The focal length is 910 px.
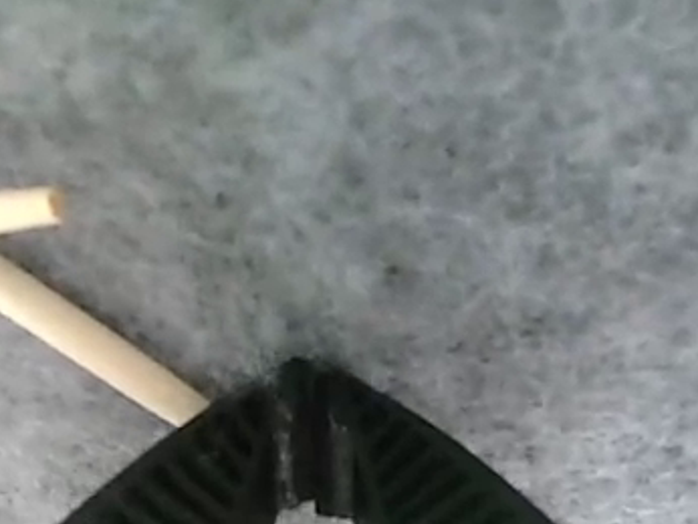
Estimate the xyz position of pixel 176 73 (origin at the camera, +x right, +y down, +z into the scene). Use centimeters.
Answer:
(-1.7, -1.9, 9.2)

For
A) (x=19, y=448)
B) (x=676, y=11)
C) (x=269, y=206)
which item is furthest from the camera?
(x=19, y=448)

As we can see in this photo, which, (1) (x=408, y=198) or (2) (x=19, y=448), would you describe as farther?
(2) (x=19, y=448)

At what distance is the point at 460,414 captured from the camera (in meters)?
0.116

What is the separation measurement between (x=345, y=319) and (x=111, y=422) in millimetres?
40

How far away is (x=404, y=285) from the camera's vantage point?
105mm

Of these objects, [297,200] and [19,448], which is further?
[19,448]

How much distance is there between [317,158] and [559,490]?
0.191 ft

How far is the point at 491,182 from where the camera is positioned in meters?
0.094

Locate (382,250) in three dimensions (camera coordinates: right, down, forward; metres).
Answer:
(0.004, -0.001, 0.102)

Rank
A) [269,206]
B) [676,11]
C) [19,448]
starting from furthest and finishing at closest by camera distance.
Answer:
[19,448] > [269,206] > [676,11]

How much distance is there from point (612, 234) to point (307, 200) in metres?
0.033

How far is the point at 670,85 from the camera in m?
0.084

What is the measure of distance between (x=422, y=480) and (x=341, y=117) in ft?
0.134

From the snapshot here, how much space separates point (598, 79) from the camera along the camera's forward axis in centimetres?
8.5

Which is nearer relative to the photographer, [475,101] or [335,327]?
[475,101]

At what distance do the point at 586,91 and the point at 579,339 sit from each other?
3.2 cm

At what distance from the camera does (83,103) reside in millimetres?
97

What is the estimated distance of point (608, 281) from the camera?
0.099 metres

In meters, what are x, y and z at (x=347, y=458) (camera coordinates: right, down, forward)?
(0.000, 0.023, 0.107)

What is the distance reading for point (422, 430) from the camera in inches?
4.21

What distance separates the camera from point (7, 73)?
0.096 meters

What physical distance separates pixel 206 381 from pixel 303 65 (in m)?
0.049
